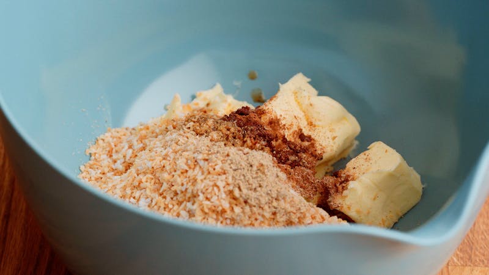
How far does the camera sit from the pile of shredded coconut at <195, 177>? Answer: Roughly 36.8 centimeters.
How far does the camera sit from the surface at <337, 68>? Answer: Roughly 46.6 centimeters.
How far does the camera sit from the surface at <38, 108>? Answer: Roughly 39.9 centimeters.
